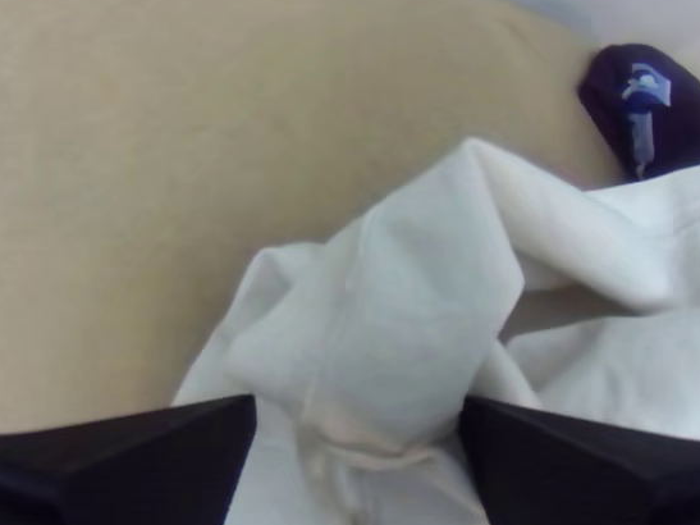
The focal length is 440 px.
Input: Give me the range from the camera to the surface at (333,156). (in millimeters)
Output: 210 millimeters
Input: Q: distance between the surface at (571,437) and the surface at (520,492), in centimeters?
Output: 2.0 centimeters
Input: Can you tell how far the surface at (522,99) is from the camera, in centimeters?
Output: 30.6 centimeters
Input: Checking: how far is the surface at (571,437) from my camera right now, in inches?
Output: 2.4 inches
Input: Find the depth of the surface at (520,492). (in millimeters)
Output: 72 millimeters
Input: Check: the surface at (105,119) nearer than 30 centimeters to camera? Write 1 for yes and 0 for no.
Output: 1
